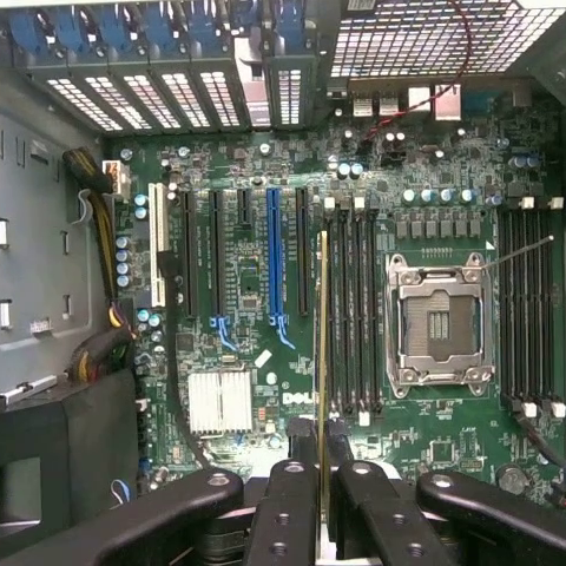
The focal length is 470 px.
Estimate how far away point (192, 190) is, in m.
0.335
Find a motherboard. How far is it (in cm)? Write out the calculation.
Location: (436, 212)
Opposite edges: (134, 314), (561, 294)
Size in the image = √((561 - 134)² + (314 - 294)²) = 427 px
Physical size ≈ 30.7 cm
Depth = focal length × physical size / size in the image = 470 × 30.7 / 427 = 33.8 cm
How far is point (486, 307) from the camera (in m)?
0.331
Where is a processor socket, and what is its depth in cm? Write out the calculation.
Location: (439, 341)
Opposite edges: (437, 268), (440, 384)
Size in the image = √((440 - 437)² + (384 - 268)²) = 116 px
Physical size ≈ 8.3 cm
Depth = focal length × physical size / size in the image = 470 × 8.3 / 116 = 33.6 cm
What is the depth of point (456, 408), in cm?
33.5
